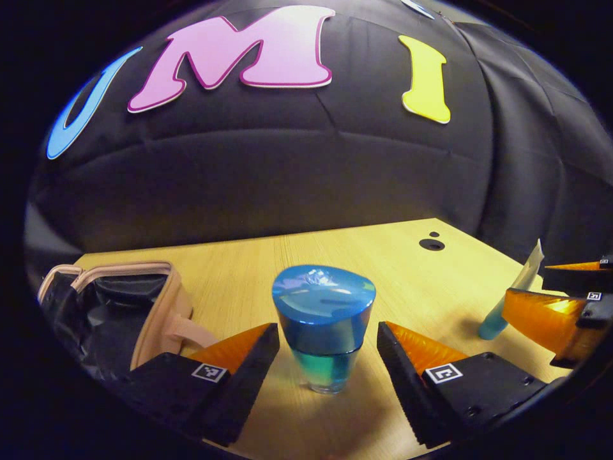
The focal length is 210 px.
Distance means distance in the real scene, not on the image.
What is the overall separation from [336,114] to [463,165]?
0.34 metres

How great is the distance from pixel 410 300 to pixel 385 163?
283 mm

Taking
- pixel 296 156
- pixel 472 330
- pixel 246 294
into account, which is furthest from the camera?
pixel 296 156

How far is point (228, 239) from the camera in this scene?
0.40 m

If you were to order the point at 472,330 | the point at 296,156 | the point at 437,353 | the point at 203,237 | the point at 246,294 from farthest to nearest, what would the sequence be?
the point at 203,237, the point at 296,156, the point at 246,294, the point at 472,330, the point at 437,353

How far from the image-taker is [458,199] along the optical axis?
41.7 centimetres

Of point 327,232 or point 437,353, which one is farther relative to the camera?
point 327,232

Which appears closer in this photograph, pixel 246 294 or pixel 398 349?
pixel 398 349

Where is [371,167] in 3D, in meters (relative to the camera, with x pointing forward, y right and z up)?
(0.357, 0.120, 0.135)

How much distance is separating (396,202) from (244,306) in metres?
0.37

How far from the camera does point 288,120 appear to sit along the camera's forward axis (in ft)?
0.95

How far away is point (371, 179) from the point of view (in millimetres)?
372

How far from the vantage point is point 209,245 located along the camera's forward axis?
1.296 ft

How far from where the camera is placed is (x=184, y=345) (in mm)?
161

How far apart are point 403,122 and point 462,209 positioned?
1.038 feet

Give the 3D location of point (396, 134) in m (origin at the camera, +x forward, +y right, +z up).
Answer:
(0.324, 0.165, 0.209)

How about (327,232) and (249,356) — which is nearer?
(249,356)

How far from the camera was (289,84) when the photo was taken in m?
0.25

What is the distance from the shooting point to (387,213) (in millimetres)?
424

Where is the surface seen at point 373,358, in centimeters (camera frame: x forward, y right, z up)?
(15.6, 6.1, -14.3)

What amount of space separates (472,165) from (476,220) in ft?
0.64

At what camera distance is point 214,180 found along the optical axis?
0.33m

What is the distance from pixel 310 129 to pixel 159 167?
281mm
